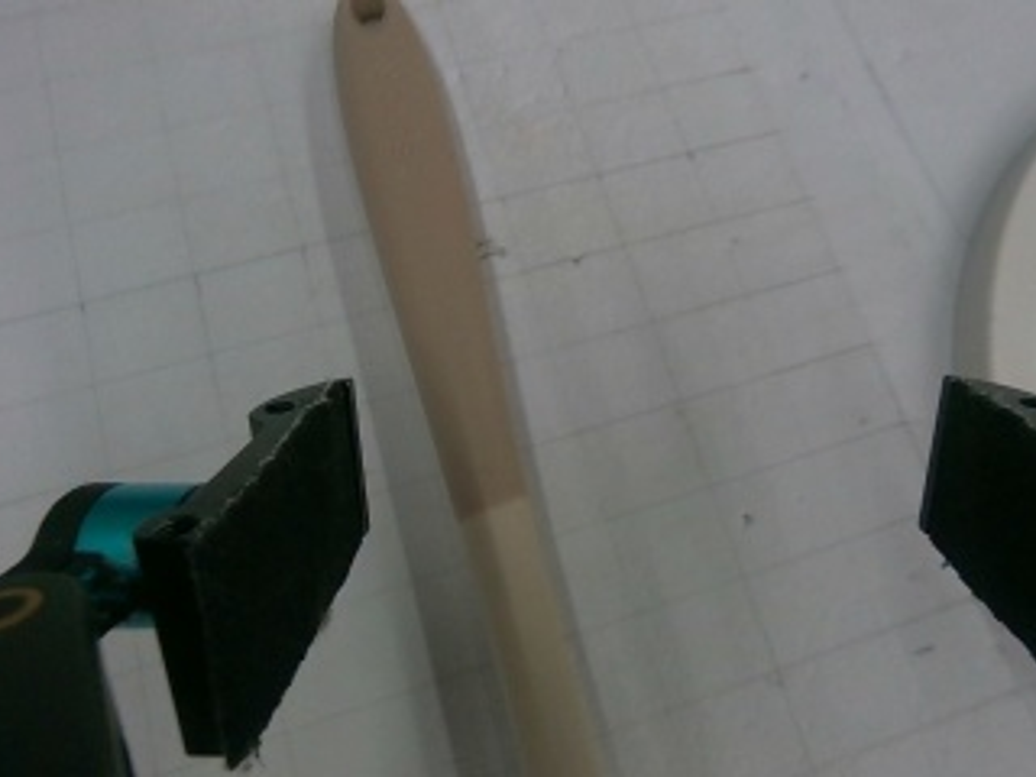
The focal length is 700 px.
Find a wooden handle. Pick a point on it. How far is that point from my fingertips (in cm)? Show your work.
Where the fingertips would meet: pixel (624, 442), depth ~ 11.2 cm
Wooden handle: pixel (399, 127), depth ~ 15.2 cm
Ahead = object depth - fingertip depth = 15.2 - 11.2 = 4.0 cm
Right of the fingertips ~ -4.5 cm
Down from the fingertips ~ -6.5 cm
Straight-line distance = sqrt(ahead**2 + right**2 + down**2) = sqrt(4.0**2 + (-4.5)**2 + (-6.5)**2) = 8.9 cm
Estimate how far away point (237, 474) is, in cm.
7.3
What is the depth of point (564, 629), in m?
0.14
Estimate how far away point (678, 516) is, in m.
0.15
